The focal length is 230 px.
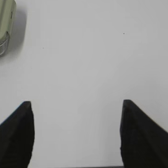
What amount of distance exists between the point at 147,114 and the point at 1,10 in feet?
0.986

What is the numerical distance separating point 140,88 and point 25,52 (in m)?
0.216

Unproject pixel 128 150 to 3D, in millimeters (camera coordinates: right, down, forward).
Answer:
(20, 29, 105)

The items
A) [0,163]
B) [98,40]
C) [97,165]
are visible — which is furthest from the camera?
[98,40]

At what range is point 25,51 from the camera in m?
0.426

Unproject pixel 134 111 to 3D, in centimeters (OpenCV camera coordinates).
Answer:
(2.2, 1.2, 10.4)

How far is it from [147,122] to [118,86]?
1.012ft

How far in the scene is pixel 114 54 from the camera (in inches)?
17.28

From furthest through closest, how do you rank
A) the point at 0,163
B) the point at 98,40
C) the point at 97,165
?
the point at 98,40 → the point at 97,165 → the point at 0,163

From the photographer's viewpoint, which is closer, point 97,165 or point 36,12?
point 97,165

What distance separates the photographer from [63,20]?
0.477 metres

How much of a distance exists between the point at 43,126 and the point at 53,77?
90mm

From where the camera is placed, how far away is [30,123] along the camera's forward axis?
0.354 feet

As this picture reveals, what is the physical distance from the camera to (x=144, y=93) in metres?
0.398

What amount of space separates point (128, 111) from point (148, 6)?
47.4 centimetres

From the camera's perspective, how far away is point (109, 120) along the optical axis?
0.367 metres

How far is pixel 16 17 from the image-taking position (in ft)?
1.547

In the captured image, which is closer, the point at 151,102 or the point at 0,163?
the point at 0,163

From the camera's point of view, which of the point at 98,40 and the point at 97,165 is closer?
the point at 97,165

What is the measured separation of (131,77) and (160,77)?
0.175 ft

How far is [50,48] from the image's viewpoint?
43.5 cm

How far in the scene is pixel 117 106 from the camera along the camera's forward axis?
381mm

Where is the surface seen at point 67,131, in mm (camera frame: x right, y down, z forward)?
(-25, 71, 352)
